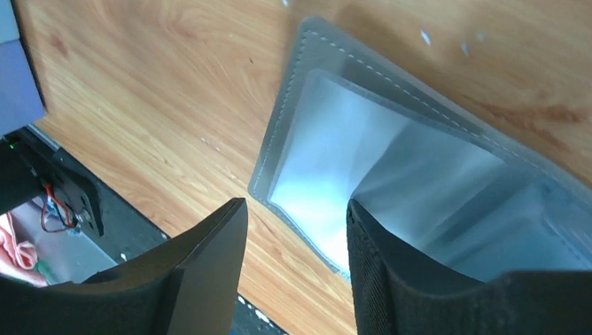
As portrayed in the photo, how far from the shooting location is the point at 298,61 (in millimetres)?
132

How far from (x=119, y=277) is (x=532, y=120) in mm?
104

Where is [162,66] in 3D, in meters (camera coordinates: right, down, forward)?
(-0.064, -0.049, 0.185)

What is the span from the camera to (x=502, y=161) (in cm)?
10.5

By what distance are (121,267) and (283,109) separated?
8.4 cm

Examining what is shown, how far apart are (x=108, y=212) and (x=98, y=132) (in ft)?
0.327

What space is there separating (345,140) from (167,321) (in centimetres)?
8.7

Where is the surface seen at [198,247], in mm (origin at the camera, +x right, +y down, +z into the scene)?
(-24, 19, 94)

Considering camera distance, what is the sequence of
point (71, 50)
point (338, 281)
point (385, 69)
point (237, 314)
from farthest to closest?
point (237, 314), point (71, 50), point (338, 281), point (385, 69)

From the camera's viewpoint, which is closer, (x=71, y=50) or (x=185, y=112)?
(x=185, y=112)

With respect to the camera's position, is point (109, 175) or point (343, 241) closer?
point (343, 241)

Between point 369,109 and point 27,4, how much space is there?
235 millimetres

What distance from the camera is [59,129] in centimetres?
31.5

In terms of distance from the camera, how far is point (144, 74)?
0.198 meters

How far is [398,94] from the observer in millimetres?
115

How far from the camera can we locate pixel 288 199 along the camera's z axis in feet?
0.561

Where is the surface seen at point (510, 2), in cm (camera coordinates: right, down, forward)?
(5.1, -3.9, 8.7)

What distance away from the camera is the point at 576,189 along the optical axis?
0.321 ft

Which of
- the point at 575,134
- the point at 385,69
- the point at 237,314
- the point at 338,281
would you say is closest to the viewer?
the point at 575,134

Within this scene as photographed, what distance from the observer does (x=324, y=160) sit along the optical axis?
0.146m

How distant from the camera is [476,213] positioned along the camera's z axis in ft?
0.386

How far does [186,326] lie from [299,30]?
0.094 metres

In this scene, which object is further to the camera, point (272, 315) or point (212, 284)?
point (272, 315)
